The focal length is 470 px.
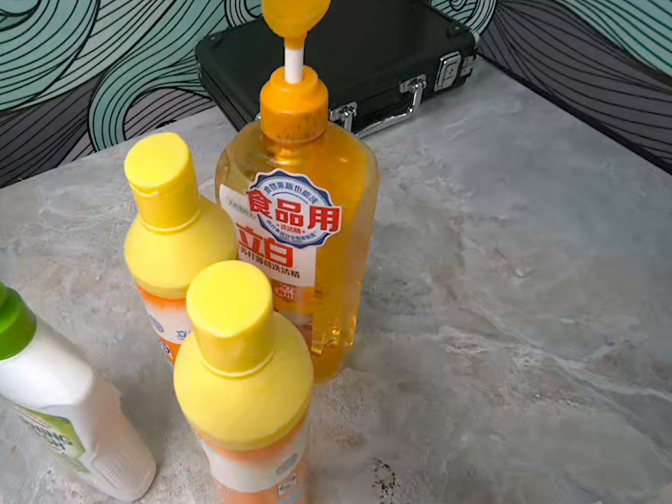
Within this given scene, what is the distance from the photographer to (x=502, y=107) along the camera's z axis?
2.099ft

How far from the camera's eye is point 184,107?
0.650 m

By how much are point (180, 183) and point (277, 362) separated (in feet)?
0.249

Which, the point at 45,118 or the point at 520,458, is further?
the point at 45,118

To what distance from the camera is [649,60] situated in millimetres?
588

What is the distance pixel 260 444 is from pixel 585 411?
12.30 inches

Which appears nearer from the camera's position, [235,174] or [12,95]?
[235,174]

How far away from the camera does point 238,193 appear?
26.1 cm

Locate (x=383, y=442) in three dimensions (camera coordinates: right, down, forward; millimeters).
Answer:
(31, 132, 363)

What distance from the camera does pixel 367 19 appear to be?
64.5cm

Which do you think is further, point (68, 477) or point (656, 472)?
point (656, 472)

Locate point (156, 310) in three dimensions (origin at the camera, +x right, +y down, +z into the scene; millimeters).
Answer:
(-86, 26, 213)

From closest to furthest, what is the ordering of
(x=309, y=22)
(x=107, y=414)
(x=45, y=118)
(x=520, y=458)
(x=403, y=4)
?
(x=309, y=22) → (x=107, y=414) → (x=520, y=458) → (x=45, y=118) → (x=403, y=4)

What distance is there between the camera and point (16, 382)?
0.201m

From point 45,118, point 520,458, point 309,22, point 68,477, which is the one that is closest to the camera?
point 309,22

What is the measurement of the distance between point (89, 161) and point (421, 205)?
39.5 centimetres

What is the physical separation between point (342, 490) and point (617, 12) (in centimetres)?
55.2

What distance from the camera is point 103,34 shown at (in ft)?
1.741

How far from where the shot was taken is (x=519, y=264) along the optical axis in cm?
48.3

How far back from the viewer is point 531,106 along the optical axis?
2.100ft

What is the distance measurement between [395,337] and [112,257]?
285 millimetres

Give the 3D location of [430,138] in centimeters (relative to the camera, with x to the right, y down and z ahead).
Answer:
(10.1, -12.3, 59.7)

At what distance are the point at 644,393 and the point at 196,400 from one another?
0.373m
